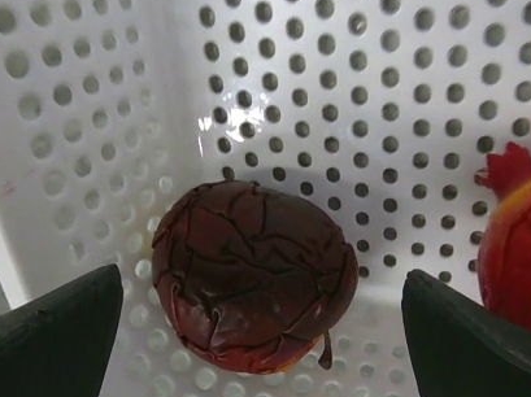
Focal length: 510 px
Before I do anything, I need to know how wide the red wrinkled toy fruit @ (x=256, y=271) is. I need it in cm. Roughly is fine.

7 cm.

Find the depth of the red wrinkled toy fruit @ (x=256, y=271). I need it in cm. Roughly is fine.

16 cm.

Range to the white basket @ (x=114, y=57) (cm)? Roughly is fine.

17 cm.

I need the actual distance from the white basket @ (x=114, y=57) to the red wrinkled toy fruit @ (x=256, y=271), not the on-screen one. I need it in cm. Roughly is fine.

9 cm.

